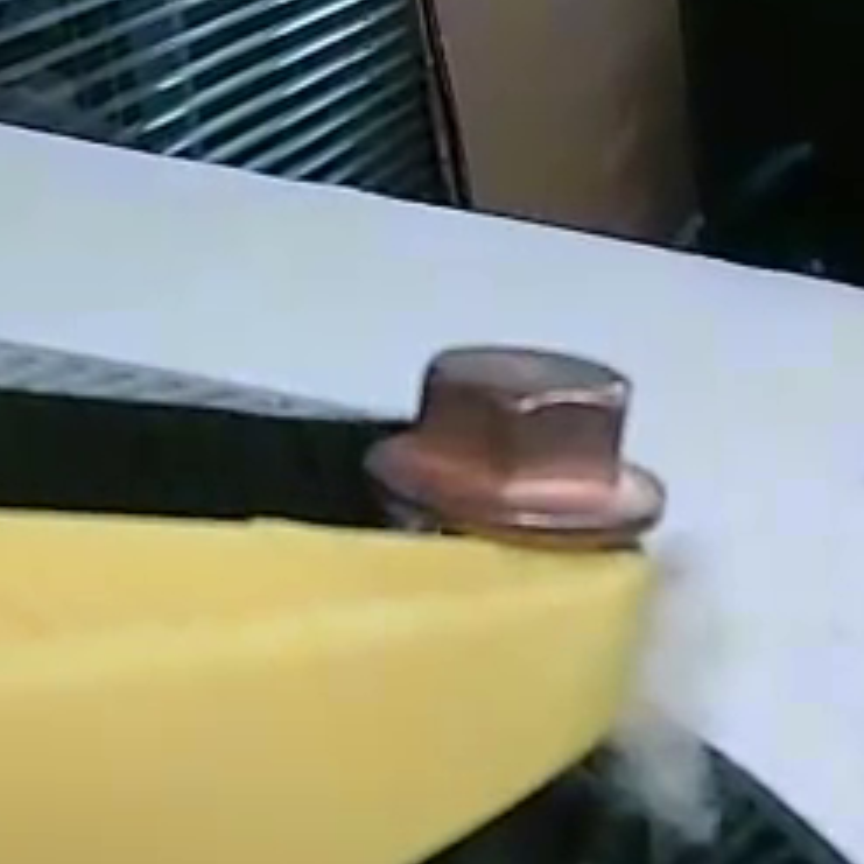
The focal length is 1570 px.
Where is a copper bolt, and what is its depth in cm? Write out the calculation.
Position in the image: (508, 452)
Endpoints: (507, 535), (536, 352)
Apparent span = sqrt((536 - 507)**2 + (535 - 352)**2) = 185 px
Real span ~ 1.4 cm
Distance = focal length * real span / apparent span = 1570 * 1.4 / 185 = 11.9 cm
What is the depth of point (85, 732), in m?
0.08
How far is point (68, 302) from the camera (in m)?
0.54
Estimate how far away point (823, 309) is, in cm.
52.1
